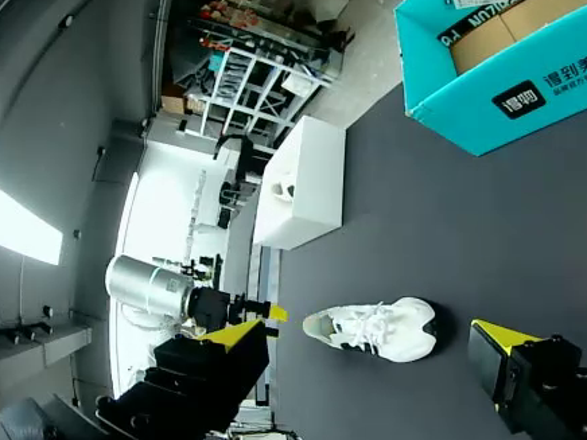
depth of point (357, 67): 2.7 meters
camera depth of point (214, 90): 3.7 meters
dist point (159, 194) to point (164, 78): 2.0 meters
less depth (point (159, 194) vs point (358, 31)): point (358, 31)
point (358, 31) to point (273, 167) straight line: 3.1 meters
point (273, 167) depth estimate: 1.0 meters
